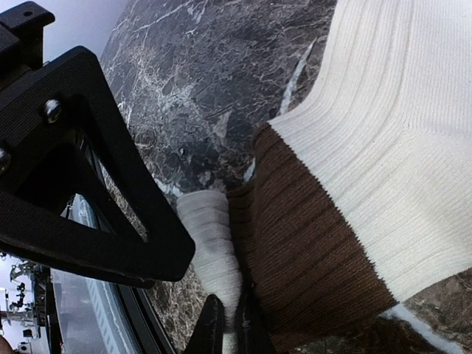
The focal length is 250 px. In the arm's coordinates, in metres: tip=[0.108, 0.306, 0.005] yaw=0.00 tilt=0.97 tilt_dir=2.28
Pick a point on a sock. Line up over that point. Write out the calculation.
Sock: at (349, 220)
Going straight down, the gripper lands at: (230, 305)
Offset right in the picture ≈ 0.048 m
Offset up in the picture ≈ 0.032 m
Picture right, in the arm's axes = (cos(yaw), sin(yaw)) = (cos(0.00), sin(0.00)) = (1.000, 0.000)
Picture up, in the arm's axes = (-sin(yaw), cos(yaw)) = (0.000, 1.000)
Move = offset right × picture right + offset up × picture up = 0.048 × (1.000, 0.000) + 0.032 × (0.000, 1.000) = (0.048, 0.032) m
Target = tip + move = (0.108, 0.306) + (0.048, 0.032) = (0.156, 0.338) m
Distance to move = √(0.048² + 0.032²) = 0.058 m
Lined up to begin with (within 0.02 m)? 0.058 ≥ 0.02, so no
